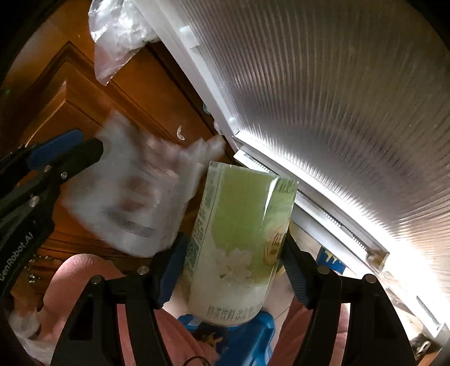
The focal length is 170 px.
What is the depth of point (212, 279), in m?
0.081
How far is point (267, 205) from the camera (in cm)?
8.1
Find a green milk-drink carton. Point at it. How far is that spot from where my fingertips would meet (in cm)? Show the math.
Where the fingertips would meet: at (232, 241), depth ≈ 12.9 cm
Green milk-drink carton: at (242, 242), depth ≈ 8.1 cm
Forward = object depth - fingertip depth = 8.1 - 12.9 = -4.8 cm
Right of the fingertips ≈ 0.4 cm
Down from the fingertips ≈ -1.3 cm
Distance = √(forward² + right² + down²) = √((-4.8)² + 0.4² + (-1.3)²) = 5.0 cm
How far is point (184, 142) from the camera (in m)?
0.260
